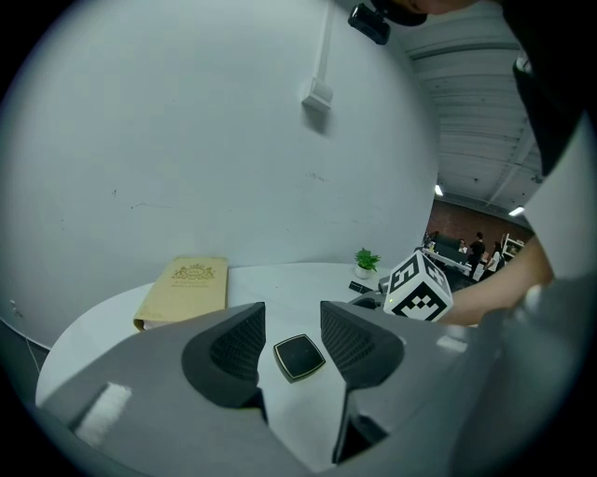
The distance from the point at x=205, y=155 to the square black compact at x=299, y=356 is 0.467 m.
Comparing how far the point at x=327, y=214 and the point at x=399, y=288 are from the camera, the farther is the point at x=327, y=214.
The Euclidean distance from the point at x=242, y=110 to the point at x=327, y=214 measures 0.442 m.
distance from the point at x=399, y=288 to the point at x=395, y=186 is roughly 0.848 m
Comparing the point at x=170, y=180 and the square black compact at x=299, y=356, the more distant object is the point at x=170, y=180.
